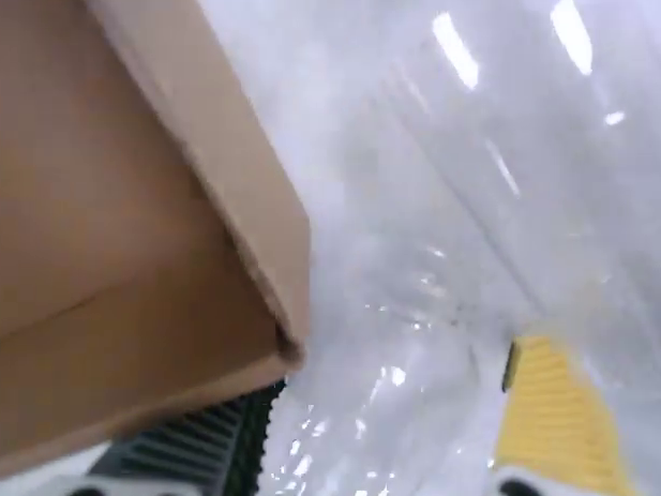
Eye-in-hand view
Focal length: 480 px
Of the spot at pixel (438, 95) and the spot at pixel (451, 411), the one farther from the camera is the spot at pixel (451, 411).
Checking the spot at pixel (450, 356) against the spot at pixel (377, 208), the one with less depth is the spot at pixel (377, 208).
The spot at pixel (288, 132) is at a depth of 0.11 metres.
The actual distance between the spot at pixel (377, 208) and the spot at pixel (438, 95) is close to 0.03 metres.
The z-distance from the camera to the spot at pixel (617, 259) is 0.13 metres.
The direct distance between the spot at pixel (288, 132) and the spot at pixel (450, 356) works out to 0.08 metres.
